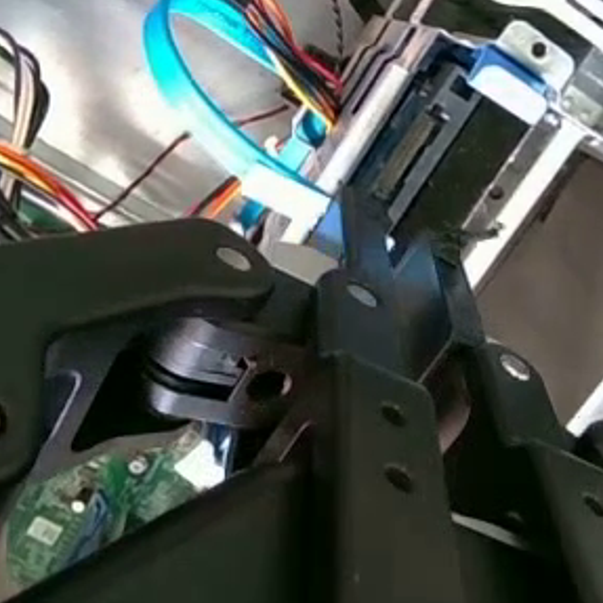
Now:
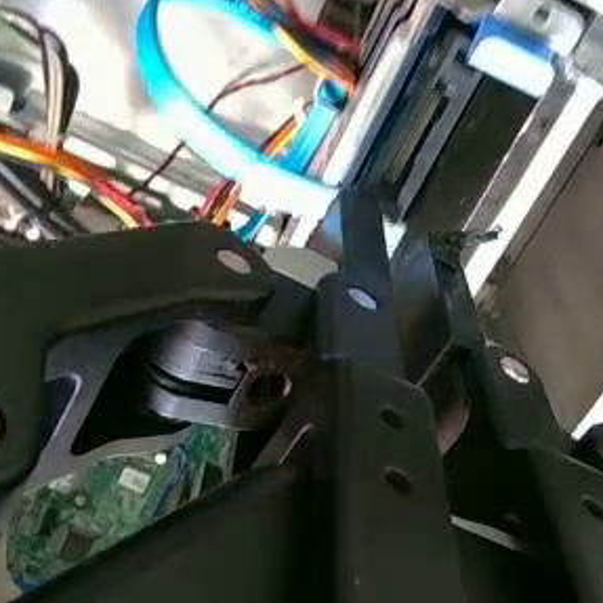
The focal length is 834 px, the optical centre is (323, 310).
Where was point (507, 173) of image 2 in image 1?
[488, 203]
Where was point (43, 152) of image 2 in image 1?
[12, 157]
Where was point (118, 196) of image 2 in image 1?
[82, 214]
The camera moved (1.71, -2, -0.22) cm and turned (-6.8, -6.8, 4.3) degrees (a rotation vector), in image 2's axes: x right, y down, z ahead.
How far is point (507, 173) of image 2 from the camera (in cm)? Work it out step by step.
Match in image 1: (488, 203)
Lens distortion: small
With the camera's turn undone = (488, 203) rotated by (6.8, 6.8, -4.3) degrees = (586, 79)
Disparity in y = 79 − 173 = -94 px
Pixels from centre = 79 − 310 = -231 px
Depth = (focal length × move down − pixels from centre × move ahead) ÷ disparity = (834 × (-2) − (-231) × (-0.22)) ÷ (-94) = (-1668 − 50.82) ÷ (-94) = -1718.82 ÷ (-94) = 18.3 cm
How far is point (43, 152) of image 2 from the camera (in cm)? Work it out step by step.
Match in image 1: (12, 157)
Lens distortion: small
With the camera's turn undone = (12, 157) rotated by (6.8, 6.8, -4.3) degrees = (100, 80)
Disparity in y = 80 − 152 = -72 px
Pixels from centre = 80 − 310 = -230 px
Depth = (focal length × move down − pixels from centre × move ahead) ÷ disparity = (834 × (-2) − (-230) × (-0.22)) ÷ (-72) = (-1668 − 50.6) ÷ (-72) = -1718.6 ÷ (-72) = 23.9 cm
